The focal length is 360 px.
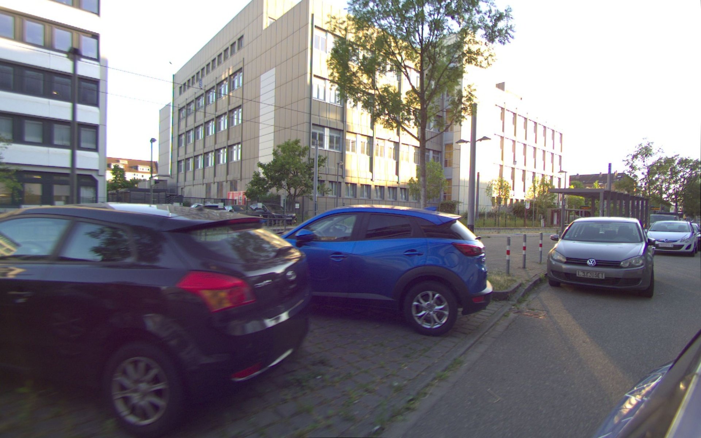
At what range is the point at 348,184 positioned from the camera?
39.0 m

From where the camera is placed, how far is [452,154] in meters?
51.4

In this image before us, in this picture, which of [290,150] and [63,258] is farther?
[290,150]

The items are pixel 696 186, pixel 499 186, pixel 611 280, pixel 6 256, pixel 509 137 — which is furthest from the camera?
pixel 509 137

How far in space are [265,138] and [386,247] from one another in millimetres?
39196

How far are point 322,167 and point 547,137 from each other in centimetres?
5637

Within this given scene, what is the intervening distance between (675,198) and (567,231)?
37482 mm

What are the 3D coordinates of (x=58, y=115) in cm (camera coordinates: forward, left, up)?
(2476, 1958, 654)

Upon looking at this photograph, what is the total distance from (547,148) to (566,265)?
75.4m

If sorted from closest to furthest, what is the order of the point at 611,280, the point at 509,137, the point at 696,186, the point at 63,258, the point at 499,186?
the point at 63,258
the point at 611,280
the point at 696,186
the point at 499,186
the point at 509,137

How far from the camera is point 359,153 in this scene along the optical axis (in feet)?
130

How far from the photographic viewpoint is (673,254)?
14404 millimetres

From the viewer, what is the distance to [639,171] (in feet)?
84.7

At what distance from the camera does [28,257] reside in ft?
8.85

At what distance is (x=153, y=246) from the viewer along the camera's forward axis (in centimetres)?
244

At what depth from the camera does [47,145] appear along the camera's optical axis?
24638 mm

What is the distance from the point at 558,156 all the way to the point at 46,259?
88314 mm

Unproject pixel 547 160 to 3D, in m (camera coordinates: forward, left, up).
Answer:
(72.07, -39.99, 10.46)

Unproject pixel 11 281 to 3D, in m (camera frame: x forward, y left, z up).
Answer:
(2.63, 2.42, -0.46)

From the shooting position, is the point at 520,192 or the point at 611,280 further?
the point at 520,192

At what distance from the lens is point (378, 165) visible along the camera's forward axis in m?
41.5

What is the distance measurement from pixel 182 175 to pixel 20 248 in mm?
68337
